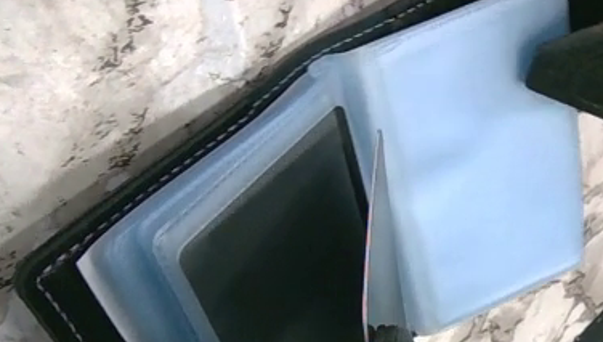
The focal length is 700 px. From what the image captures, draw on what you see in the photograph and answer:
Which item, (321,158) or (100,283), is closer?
(100,283)

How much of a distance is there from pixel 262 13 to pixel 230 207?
0.044m

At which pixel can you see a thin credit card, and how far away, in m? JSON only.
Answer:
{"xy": [369, 240], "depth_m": 0.173}

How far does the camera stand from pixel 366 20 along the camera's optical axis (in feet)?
0.571

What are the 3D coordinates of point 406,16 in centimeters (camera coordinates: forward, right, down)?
(17.6, 2.7, -3.8)

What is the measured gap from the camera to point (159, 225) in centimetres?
13.3

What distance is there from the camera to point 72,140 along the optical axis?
13.6 centimetres

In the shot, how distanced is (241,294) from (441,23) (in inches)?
3.12

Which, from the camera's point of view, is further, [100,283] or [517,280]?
[517,280]

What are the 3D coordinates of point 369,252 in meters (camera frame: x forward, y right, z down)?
(0.174, 0.017, 0.021)

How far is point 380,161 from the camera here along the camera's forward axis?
0.171 m

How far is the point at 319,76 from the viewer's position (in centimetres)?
16.2

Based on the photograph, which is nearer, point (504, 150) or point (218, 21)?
point (218, 21)

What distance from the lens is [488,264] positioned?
19.6 centimetres

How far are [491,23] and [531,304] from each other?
154mm

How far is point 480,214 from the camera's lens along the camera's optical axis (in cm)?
18.9

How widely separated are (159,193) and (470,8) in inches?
3.41

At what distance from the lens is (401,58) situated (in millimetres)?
166
